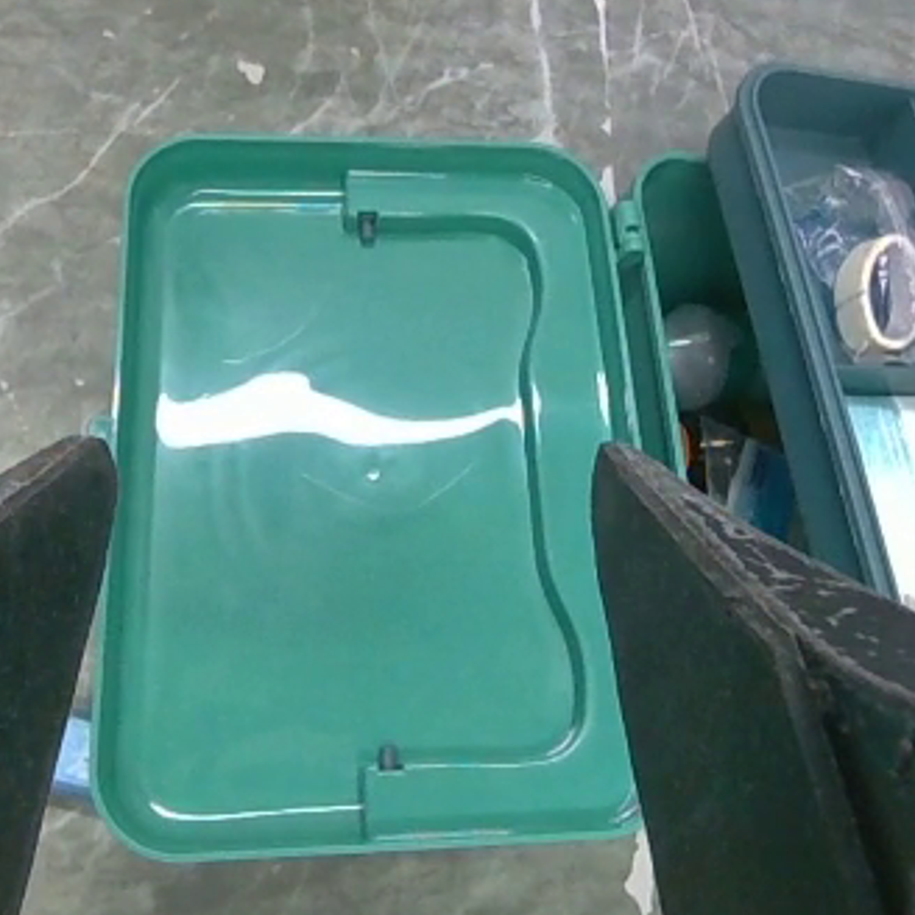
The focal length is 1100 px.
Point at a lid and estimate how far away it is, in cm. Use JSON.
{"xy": [375, 383], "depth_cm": 35.2}
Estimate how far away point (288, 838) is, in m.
0.287
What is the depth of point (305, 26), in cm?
50.7
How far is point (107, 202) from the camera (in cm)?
43.6
